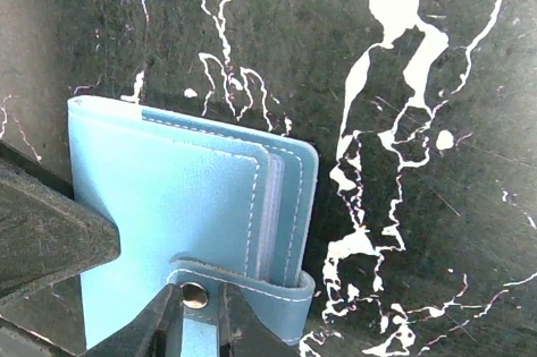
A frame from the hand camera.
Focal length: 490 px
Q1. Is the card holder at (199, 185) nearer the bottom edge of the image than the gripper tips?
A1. No.

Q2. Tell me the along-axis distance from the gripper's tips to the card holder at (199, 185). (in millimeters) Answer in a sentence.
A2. Along the tool axis, the card holder at (199, 185) sits beyond the tool tip by 19 mm.

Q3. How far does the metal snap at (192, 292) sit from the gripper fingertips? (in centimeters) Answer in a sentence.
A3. Right now, the metal snap at (192, 292) is 0.8 cm from the gripper tips.

